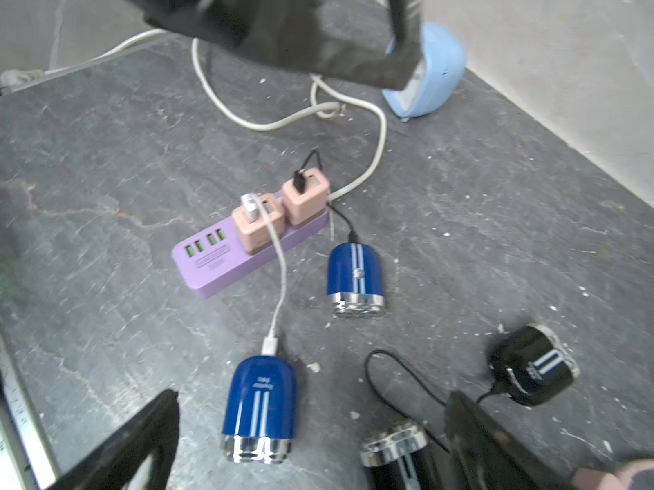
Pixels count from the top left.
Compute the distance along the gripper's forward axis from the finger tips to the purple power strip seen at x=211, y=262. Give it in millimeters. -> 157
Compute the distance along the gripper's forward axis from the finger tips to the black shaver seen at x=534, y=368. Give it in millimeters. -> 116
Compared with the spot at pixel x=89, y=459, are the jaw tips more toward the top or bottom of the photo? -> top
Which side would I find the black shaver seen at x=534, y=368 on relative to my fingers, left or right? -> right
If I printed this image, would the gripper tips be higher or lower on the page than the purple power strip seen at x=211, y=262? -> lower
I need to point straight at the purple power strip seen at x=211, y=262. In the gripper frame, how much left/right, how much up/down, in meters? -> left 0.099; down 0.039
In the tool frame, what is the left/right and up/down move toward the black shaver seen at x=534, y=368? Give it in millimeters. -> right 197; down 118
